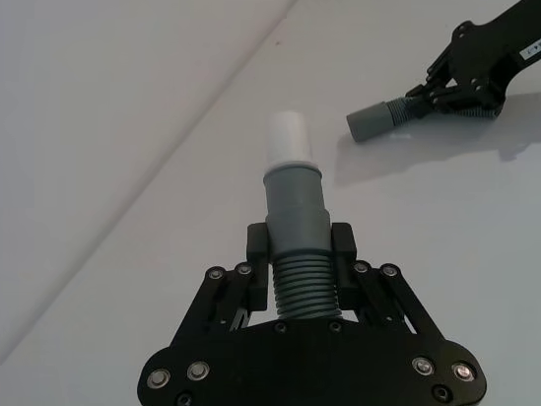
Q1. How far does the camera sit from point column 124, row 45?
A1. 18 in.

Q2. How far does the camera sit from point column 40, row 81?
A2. 15 in.

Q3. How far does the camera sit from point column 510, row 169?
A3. 12 in.

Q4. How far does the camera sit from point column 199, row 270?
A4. 14 in.

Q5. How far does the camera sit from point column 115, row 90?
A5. 18 in.

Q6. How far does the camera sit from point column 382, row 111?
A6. 14 in.

